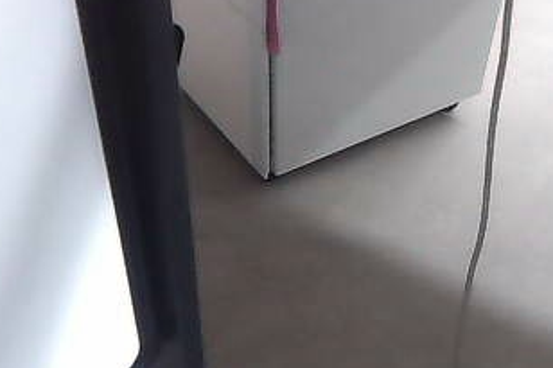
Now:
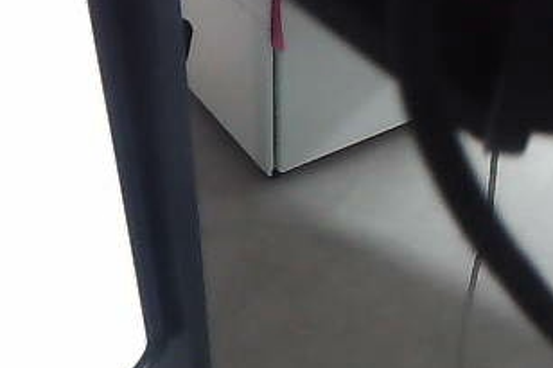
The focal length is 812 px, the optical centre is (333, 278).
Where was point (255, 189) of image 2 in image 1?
[251, 192]
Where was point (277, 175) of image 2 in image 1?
[273, 177]
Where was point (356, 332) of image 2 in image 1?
[352, 335]
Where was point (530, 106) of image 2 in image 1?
moved
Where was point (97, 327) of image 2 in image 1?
[89, 329]
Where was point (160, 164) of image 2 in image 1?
[152, 165]
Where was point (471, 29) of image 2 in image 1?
moved
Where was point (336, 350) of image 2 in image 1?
[333, 353]
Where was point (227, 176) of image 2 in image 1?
[223, 179]
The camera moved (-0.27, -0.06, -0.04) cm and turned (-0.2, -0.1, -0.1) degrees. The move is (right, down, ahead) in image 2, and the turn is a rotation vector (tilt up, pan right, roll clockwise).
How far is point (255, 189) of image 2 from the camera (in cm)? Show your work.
Match in image 1: (251, 192)
Lens distortion: small
With the camera's turn undone = (251, 192) rotated by (0.2, 0.1, 0.1) degrees = (253, 189)
Parallax in x = 253 - 255 = -2 px, too small to triangulate
Estimated depth ≈ 144.2 cm
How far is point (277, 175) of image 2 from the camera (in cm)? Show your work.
Match in image 1: (273, 177)
Lens distortion: small
With the camera's turn undone = (273, 177) rotated by (0.2, 0.1, 0.1) degrees = (275, 174)
Parallax in x = 275 - 277 = -2 px, too small to triangulate
Estimated depth ≈ 146.6 cm
